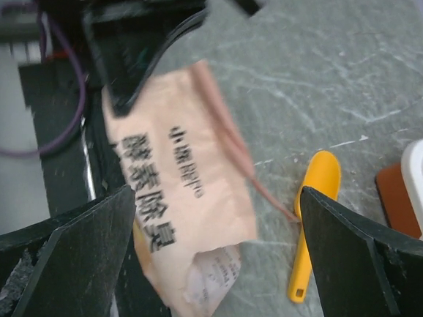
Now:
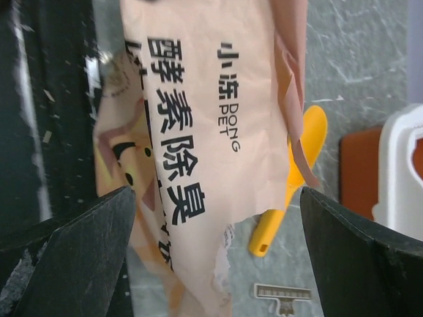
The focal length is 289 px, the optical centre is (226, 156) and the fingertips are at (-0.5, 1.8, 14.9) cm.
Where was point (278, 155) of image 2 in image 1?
[240, 195]
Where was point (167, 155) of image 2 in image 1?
[142, 206]
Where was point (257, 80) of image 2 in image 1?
[204, 145]
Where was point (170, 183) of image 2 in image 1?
[145, 224]
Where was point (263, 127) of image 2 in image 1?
[221, 176]
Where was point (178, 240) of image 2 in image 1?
[155, 263]
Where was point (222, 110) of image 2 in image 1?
[181, 170]
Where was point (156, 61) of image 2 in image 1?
[127, 151]
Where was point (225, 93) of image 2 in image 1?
[181, 159]
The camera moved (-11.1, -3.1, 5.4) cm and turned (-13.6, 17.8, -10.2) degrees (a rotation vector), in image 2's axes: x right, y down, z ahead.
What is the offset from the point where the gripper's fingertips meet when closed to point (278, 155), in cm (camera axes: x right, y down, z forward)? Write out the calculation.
Same point in image 1: (240, 195)
Lens distortion: small
Corrected for the turn = (240, 195) rotated by (13.6, -17.8, 10.2) degrees = (147, 120)
Shift in x = 147 - 278 = -131 px
Pixels from centre = 147 - 226 = -79 px
Depth = (focal length × move right - pixels from centre × move ahead) / shift = (289 × (-11.1) - (-79) × 5.4) / (-131) = (-3207.9 - (-426.6)) / (-131) = -2781.3 / (-131) = 21.2 cm
Right of the camera = (x - centre x) × depth / focal length = (278 - 226) × 21.2 / 289 = 3.8 cm
Down from the camera = (y - centre y) × depth / focal length = (155 - 156) × 21.2 / 289 = -0.1 cm
Offset = (right, down, depth) - fingertips = (3.8, -0.1, 21.2) - (-0.5, 1.8, 14.9) = (4.3, -1.9, 6.3) cm
Between the fingers? no
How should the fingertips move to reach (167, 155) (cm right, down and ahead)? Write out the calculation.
Same point in image 1: (142, 206)
Lens distortion: small
Corrected for the turn = (142, 206) rotated by (13.6, -17.8, 10.2) degrees = (30, 112)
Shift in x = 30 - 167 = -137 px
Pixels from centre = 30 - 226 = -196 px
Depth = (focal length × move right - pixels from centre × move ahead) / shift = (289 × (-11.1) - (-196) × 5.4) / (-137) = (-3207.9 - (-1058.4)) / (-137) = -2149.5 / (-137) = 15.7 cm
Right of the camera = (x - centre x) × depth / focal length = (167 - 226) × 15.7 / 289 = -3.2 cm
Down from the camera = (y - centre y) × depth / focal length = (155 - 156) × 15.7 / 289 = -0.1 cm
Offset = (right, down, depth) - fingertips = (-3.2, -0.1, 15.7) - (-0.5, 1.8, 14.9) = (-2.7, -1.9, 0.8) cm
Between the fingers? no
